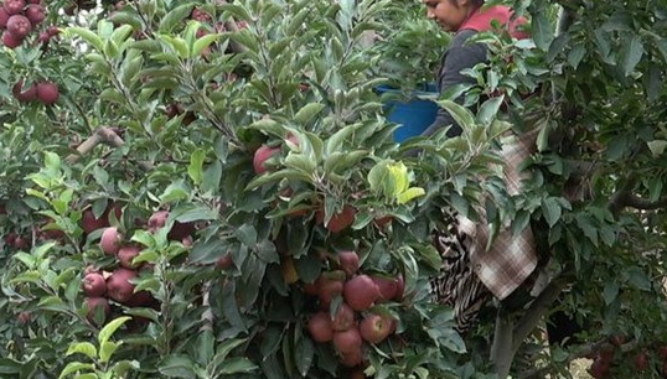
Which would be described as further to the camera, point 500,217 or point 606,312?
point 606,312

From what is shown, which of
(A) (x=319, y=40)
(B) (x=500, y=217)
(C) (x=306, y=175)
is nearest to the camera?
(C) (x=306, y=175)

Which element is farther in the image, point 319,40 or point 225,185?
point 319,40

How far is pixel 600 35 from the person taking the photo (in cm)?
270

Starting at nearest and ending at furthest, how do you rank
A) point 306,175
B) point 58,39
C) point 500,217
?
1. point 306,175
2. point 500,217
3. point 58,39

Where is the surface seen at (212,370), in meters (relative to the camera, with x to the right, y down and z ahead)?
(-0.26, 0.39, 2.37)

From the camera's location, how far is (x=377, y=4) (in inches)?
99.4

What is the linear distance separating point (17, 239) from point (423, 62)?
1450 mm

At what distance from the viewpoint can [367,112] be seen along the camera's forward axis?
8.41 feet

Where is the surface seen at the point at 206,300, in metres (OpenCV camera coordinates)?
(-0.29, 0.26, 2.53)

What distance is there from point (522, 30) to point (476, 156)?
0.64 meters

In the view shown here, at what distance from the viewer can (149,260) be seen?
2.44 m

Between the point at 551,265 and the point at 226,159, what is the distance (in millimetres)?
1412

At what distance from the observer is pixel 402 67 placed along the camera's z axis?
364 centimetres

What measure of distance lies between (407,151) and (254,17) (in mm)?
496

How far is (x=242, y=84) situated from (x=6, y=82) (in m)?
1.46

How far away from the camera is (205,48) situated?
2400 millimetres

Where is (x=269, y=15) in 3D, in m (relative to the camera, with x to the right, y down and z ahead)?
(-0.14, -0.38, 2.35)

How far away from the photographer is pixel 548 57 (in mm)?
2764

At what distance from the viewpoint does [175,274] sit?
244 cm

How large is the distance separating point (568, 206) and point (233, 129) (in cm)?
103

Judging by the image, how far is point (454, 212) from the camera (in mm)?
2675

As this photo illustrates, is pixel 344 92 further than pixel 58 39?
No
